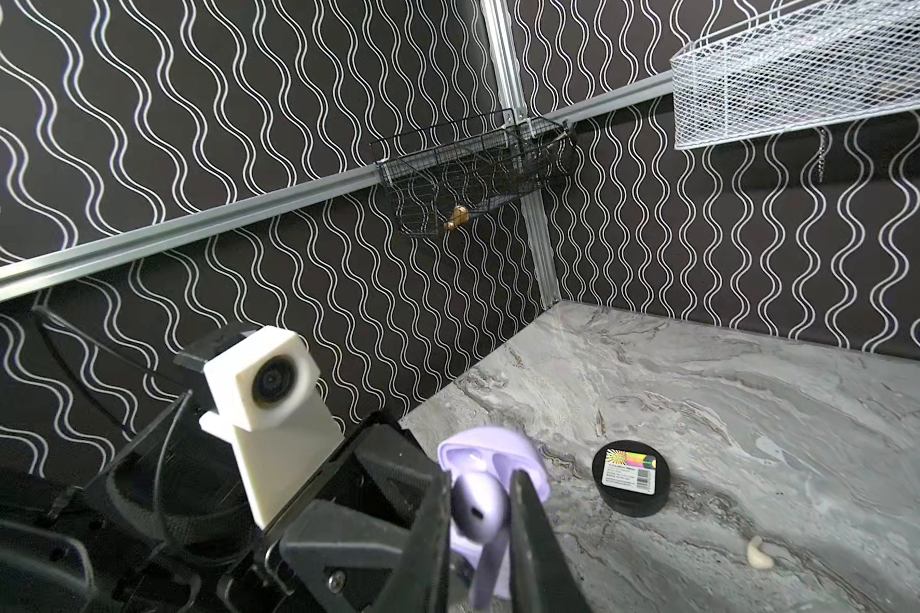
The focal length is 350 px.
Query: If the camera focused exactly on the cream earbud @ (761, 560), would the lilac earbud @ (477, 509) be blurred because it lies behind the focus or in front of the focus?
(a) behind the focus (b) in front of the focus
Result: b
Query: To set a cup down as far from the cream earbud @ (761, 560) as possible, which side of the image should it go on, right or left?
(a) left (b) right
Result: a
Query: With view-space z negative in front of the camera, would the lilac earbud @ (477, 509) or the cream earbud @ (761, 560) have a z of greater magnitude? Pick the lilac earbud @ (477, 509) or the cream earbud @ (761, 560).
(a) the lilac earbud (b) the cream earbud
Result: b
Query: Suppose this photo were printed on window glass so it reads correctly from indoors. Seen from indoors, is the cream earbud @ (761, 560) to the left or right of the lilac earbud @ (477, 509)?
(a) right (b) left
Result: a
